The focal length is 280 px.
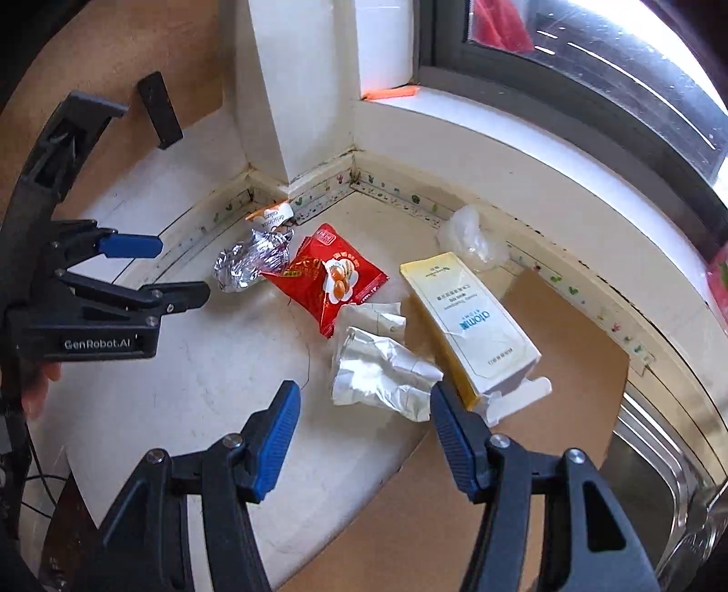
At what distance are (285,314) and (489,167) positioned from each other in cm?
23.8

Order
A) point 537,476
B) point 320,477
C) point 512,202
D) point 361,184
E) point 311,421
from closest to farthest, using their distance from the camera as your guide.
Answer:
point 537,476 < point 320,477 < point 311,421 < point 512,202 < point 361,184

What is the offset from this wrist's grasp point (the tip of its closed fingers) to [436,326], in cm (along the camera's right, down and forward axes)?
(4.8, -2.7, 5.6)

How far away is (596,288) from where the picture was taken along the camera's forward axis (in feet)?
0.679

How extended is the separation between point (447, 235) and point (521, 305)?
0.094m

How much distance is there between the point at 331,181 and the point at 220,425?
288 millimetres

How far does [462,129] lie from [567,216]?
0.127 meters

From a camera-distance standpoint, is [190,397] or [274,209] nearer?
[190,397]

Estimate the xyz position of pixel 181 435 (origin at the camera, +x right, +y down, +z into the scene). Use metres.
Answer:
(-0.162, 0.109, 0.189)

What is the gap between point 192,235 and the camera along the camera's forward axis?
287mm

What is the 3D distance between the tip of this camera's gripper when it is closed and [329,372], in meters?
0.092

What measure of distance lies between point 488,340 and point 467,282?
0.168ft

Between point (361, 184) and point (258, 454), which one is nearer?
point (258, 454)

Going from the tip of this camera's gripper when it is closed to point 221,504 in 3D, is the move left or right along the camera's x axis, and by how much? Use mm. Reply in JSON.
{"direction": "left", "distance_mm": 36}

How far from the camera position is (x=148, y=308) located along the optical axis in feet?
0.363

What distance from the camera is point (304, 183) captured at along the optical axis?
0.920 ft

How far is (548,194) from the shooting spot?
7.73 inches

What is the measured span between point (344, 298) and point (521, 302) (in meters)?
0.162

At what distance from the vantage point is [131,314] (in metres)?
0.096

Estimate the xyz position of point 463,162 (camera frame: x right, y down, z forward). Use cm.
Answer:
(9.8, -14.9, 23.6)

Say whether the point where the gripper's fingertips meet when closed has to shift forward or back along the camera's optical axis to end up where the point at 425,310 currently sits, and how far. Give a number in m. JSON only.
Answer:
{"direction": "forward", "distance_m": 0.065}

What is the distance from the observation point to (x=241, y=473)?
6.5cm

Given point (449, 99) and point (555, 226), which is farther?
point (449, 99)

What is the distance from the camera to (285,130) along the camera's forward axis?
0.746 ft

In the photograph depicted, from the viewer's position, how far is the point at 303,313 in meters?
0.244

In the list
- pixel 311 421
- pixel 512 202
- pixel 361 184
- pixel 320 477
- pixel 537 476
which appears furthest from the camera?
pixel 361 184

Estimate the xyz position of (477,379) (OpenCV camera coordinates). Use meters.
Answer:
(0.069, 0.041, 0.157)
